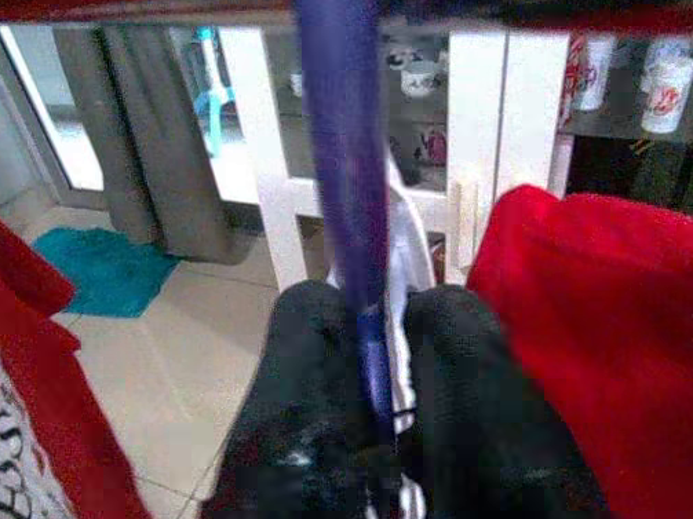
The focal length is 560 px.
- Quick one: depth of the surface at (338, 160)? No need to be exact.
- 7 centimetres
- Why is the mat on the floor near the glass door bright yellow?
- The mat is actually teal, not yellow.
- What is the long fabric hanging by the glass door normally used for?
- It is a curtain, normally used to block light and give privacy.
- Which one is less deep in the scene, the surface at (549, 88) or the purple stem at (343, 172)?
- The purple stem at (343, 172)
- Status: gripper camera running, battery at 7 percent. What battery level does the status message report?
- 7 percent
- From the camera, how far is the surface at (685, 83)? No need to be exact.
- 70 centimetres
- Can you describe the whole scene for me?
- This is an indoor room with a shiny tiled floor, a white-framed cabinet holding cups and other items, and a curtain beside a glass door. Red fabric appears on both sides, and a blurry purple strip or rod runs down the middle in front of two dark, rounded shapes. A teal mat lies on the floor to the left.
